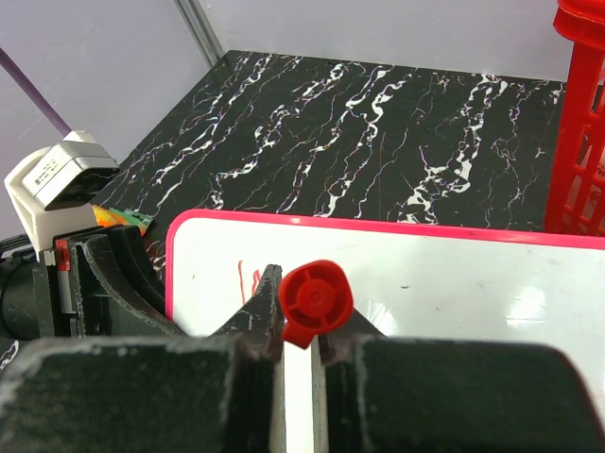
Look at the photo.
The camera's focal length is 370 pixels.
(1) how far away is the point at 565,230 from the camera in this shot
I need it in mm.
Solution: The point at 565,230 sits 330 mm from the camera.
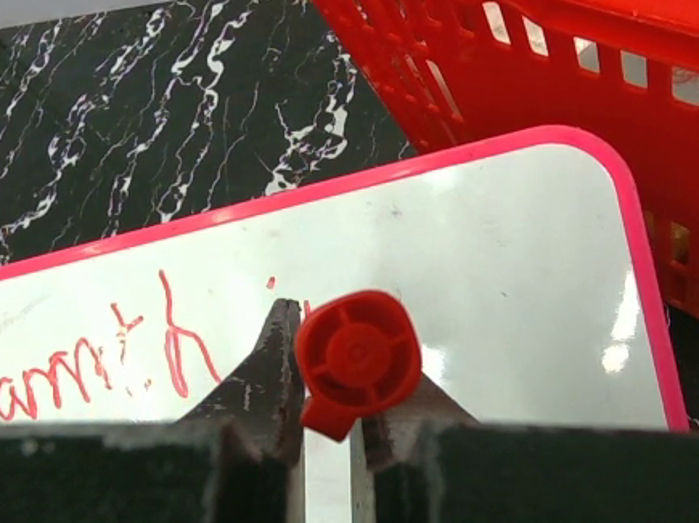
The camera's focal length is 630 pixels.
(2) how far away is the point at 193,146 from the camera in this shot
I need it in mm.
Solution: The point at 193,146 sits 542 mm from the camera.
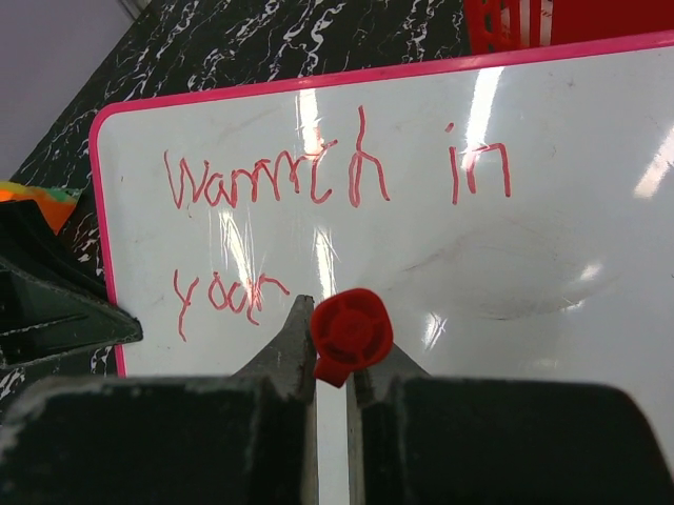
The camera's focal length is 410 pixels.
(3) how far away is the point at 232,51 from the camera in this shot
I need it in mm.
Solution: The point at 232,51 sits 578 mm from the camera.
